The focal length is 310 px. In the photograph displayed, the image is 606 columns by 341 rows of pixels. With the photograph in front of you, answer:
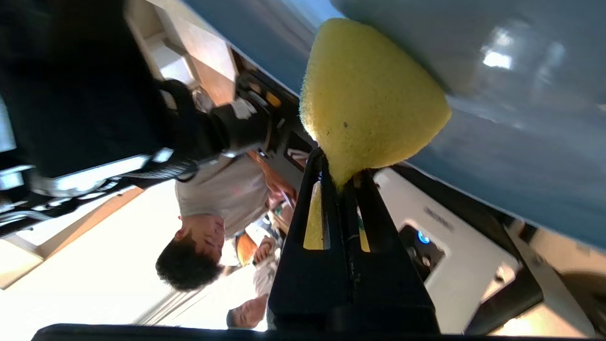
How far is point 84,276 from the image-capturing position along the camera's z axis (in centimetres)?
294.1

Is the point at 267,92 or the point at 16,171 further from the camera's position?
the point at 267,92

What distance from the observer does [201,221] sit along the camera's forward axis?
1.20m

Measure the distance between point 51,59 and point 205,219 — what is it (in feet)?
3.83

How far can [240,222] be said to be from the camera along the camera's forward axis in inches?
53.19

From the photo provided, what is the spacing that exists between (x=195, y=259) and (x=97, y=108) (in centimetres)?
109.4

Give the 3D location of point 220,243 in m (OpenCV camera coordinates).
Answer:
(-0.324, 0.284, 1.205)

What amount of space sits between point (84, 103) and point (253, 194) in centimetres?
121.9

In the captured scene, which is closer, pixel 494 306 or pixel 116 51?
pixel 116 51

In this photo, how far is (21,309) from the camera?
8.840 feet

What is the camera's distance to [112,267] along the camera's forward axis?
3.03 meters

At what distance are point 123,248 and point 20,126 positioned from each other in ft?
11.85

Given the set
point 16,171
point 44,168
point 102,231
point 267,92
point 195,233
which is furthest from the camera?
point 102,231

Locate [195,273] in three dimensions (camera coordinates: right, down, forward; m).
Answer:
(-0.379, 0.365, 1.092)

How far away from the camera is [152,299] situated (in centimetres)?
291.6

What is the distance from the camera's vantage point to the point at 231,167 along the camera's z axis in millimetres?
1241

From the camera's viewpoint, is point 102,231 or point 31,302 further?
point 102,231

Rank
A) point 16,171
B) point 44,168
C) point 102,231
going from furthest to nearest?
point 102,231 → point 16,171 → point 44,168

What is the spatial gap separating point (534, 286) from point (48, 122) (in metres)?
0.45

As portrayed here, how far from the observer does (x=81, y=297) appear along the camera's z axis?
2.83 metres

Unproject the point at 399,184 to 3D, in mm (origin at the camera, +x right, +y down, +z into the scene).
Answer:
(126, 18, 402)

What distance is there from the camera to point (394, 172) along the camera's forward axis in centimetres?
41.5

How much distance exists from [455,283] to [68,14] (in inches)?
13.95
